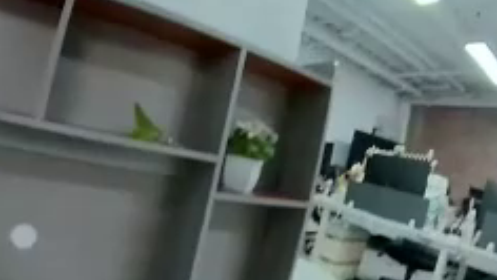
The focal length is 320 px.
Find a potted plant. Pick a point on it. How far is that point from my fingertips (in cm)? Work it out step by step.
Where the fingertips would meet: at (243, 275), depth ≈ 11.0 cm
Potted plant: at (251, 144), depth ≈ 62.8 cm
Ahead = object depth − fingertip depth = 62.8 − 11.0 = 51.8 cm
Right of the fingertips ≈ 5.2 cm
Down from the fingertips ≈ -2.5 cm
Distance = √(ahead² + right² + down²) = √(51.8² + 5.2² + (-2.5)²) = 52.1 cm
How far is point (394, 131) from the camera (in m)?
5.103
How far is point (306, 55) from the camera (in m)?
4.190
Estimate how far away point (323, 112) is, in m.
0.706
